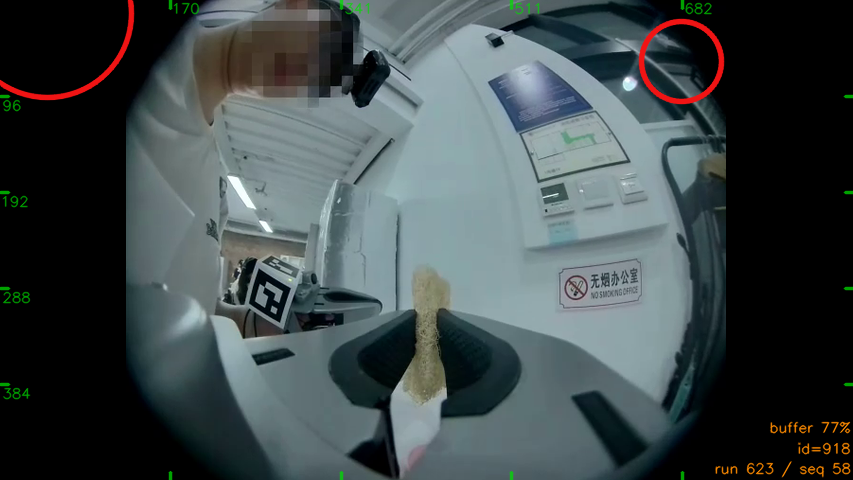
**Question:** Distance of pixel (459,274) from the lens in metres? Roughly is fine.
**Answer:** 0.52

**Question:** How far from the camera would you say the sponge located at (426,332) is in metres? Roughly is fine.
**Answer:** 0.10

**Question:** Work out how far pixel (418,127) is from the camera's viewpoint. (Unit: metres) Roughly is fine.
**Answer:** 0.88

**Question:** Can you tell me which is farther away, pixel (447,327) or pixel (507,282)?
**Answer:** pixel (507,282)

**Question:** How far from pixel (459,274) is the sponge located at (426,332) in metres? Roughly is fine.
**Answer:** 0.44

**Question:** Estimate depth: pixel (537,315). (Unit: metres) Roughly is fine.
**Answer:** 0.31

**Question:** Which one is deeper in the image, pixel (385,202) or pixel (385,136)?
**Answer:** pixel (385,136)

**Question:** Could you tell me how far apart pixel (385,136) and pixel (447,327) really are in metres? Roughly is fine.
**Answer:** 1.50

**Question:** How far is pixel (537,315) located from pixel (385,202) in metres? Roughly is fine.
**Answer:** 0.81

